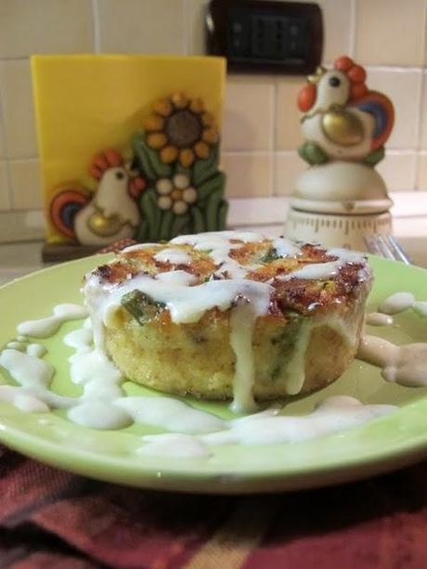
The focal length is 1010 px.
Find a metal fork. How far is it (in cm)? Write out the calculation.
Pixel: (387, 248)
Edge pixels: (366, 237), (411, 261)
Apparent span = √((411 − 366)² + (261 − 237)²) = 51 px
True span ≈ 3.2 cm
Depth = focal length × true span ÷ apparent span = 1010 × 3.2 ÷ 51 = 63.4 cm
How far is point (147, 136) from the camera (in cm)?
66.8
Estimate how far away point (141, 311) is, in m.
0.456
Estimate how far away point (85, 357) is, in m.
0.488
